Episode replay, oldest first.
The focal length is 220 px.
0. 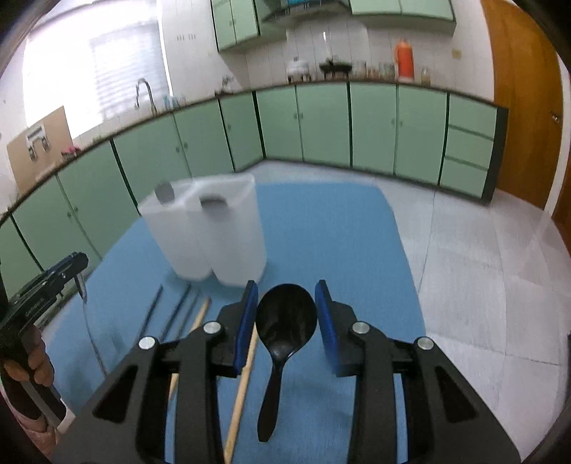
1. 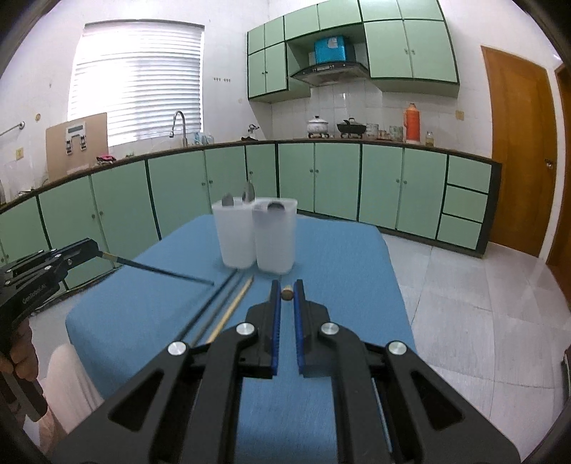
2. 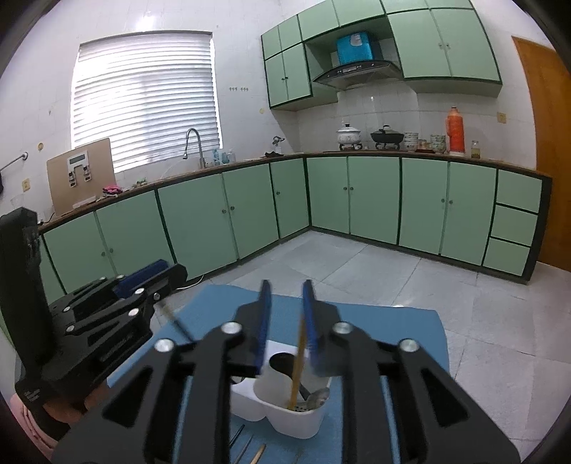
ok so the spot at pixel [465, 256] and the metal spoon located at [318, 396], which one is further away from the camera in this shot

The spot at pixel [465, 256] sits farther back.

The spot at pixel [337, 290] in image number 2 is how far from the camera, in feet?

4.2 ft from the camera.

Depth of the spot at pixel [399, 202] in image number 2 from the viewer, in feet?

4.8 ft.

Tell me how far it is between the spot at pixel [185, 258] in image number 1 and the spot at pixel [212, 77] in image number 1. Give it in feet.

It comes to 7.8 ft.

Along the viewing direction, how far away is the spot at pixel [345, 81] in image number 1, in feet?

The depth is 6.3 ft.

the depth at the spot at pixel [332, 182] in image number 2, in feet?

About 6.2 ft from the camera.

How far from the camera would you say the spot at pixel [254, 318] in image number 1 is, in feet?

It's roughly 0.3 ft from the lens.

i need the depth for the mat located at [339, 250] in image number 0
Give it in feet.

Its depth is about 1.0 ft.

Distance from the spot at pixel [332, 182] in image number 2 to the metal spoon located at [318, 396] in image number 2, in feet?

Around 6.1 ft, point to point.

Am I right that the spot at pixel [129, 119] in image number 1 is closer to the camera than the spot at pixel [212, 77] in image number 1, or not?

Yep

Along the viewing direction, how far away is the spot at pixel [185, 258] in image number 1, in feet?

1.5 ft from the camera.

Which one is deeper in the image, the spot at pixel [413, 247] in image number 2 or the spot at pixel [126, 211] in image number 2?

The spot at pixel [413, 247] in image number 2, by depth.

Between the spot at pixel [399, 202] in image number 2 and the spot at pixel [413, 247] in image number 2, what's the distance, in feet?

About 1.2 ft.

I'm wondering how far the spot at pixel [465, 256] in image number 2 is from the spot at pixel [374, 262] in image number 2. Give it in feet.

About 2.3 ft.

